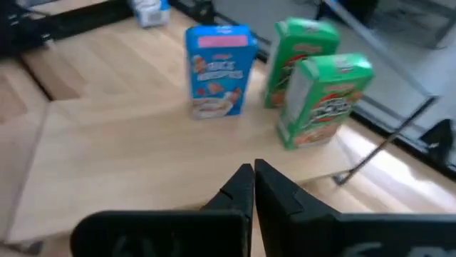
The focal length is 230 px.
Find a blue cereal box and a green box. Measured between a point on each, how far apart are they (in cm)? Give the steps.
Blue cereal box: pixel (221, 46), depth ≈ 24.4 cm
Green box: pixel (331, 78), depth ≈ 23.0 cm
Difference in the image plane ≈ 11.6 cm
Depth difference = 24.4 - 23.0 = 1.4 cm
Total distance = √(difference in the image plane² + depth difference²) = √(11.6² + 1.4²) = 11.7 cm
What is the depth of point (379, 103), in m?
1.762
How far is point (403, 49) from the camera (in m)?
2.292
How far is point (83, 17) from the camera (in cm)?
53.6
